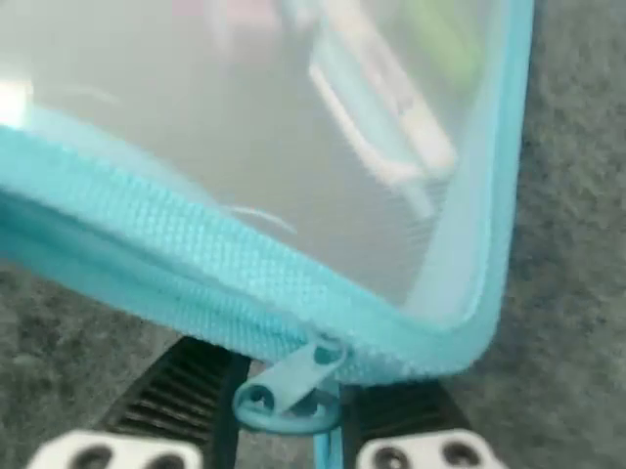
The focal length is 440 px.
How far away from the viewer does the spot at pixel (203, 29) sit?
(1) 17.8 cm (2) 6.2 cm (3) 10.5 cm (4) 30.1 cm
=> 1
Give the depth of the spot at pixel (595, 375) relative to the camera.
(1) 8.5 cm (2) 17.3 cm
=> 2
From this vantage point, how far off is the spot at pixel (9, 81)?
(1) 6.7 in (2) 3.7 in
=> 1
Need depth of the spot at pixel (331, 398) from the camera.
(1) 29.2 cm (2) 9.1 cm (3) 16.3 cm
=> 2
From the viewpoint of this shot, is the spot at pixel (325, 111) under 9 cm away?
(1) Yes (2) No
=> 2
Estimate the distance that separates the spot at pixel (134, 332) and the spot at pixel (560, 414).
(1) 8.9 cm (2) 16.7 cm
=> 2
